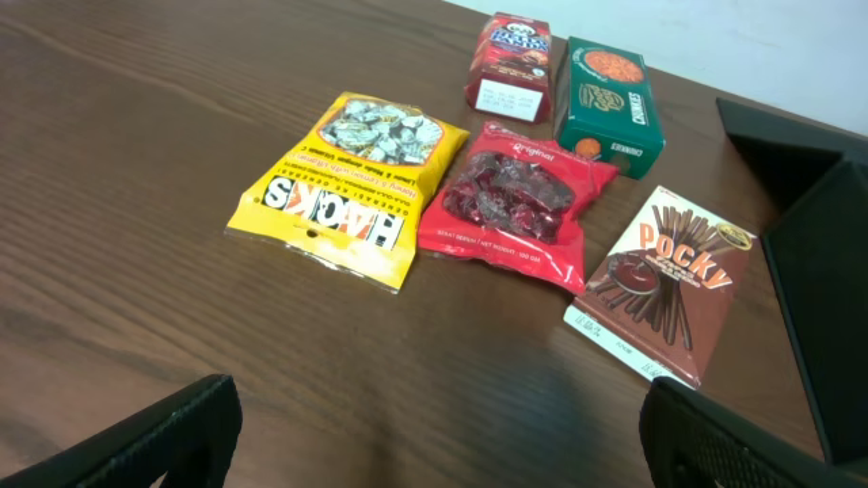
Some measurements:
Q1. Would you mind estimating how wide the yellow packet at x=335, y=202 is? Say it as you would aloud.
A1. Ten centimetres.

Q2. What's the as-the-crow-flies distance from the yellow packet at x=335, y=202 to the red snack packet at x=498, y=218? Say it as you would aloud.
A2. Ten centimetres.

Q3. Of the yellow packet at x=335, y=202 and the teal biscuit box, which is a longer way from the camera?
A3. The teal biscuit box.

